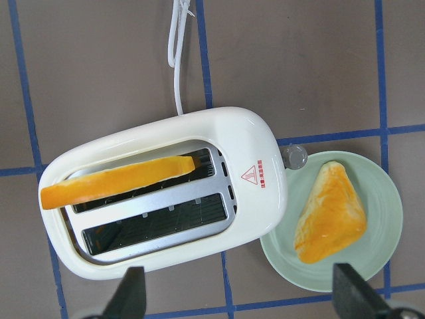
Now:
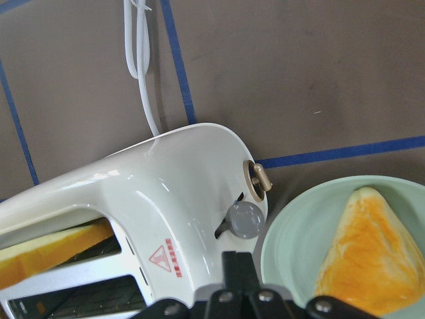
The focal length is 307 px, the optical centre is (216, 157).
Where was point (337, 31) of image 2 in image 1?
[319, 57]
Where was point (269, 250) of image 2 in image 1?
hidden
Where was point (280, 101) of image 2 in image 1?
[278, 98]
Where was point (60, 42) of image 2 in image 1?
[94, 26]
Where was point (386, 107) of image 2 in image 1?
[344, 109]
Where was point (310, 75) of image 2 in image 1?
[300, 83]
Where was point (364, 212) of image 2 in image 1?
[334, 175]
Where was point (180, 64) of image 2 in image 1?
[206, 62]
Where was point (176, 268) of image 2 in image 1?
[261, 181]
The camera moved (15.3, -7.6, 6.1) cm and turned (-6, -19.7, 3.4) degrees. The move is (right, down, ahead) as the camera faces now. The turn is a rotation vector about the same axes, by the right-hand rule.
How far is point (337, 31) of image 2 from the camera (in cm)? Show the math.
In image 1: (319, 57)
Lens distortion: small
With the camera's turn undone = (319, 57) rotated by (6, 19.7, -3.4) degrees = (458, -17)
Parallax in x = 458 - 337 = 121 px
Pixels from centre = 458 - 216 = 242 px
Depth = (focal length · move right - pixels from centre · move ahead) / parallax = (307 · 15.3 - 242 · 6.1) / 121 = (4697.1 - 1476.2) / 121 = 3220.9 / 121 = 26.6 cm
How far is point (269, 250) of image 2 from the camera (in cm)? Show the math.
In image 1: hidden, so can't triangulate
Depth ≈ 32.1 cm
